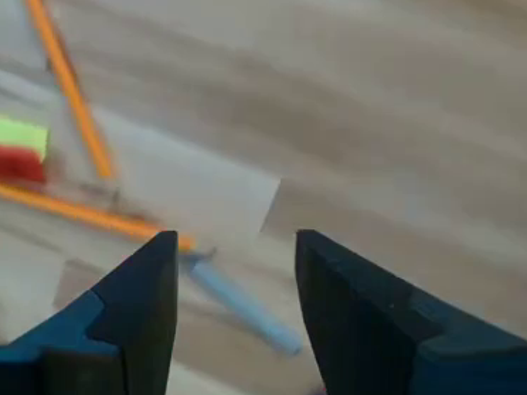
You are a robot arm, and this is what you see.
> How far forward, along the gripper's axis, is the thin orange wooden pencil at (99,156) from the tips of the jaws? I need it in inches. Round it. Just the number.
6
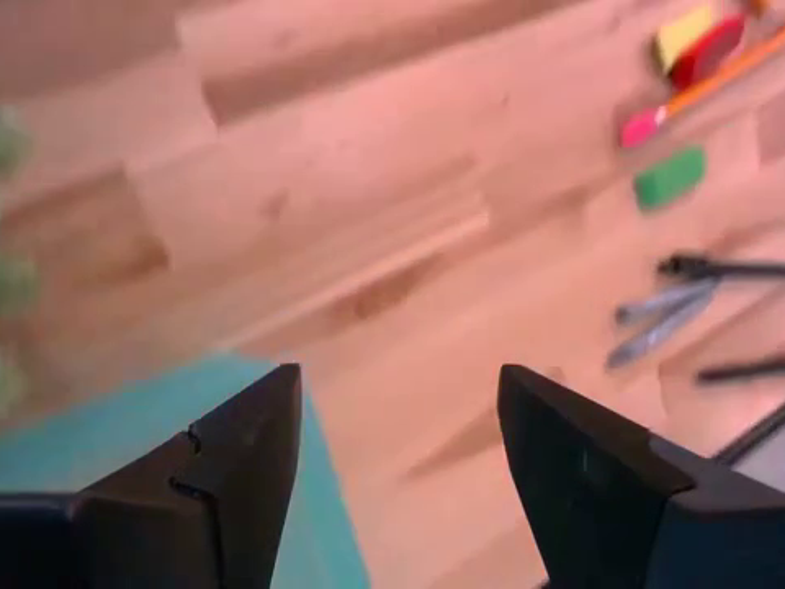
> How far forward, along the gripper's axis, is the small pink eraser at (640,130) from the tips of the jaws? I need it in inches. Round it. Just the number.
8
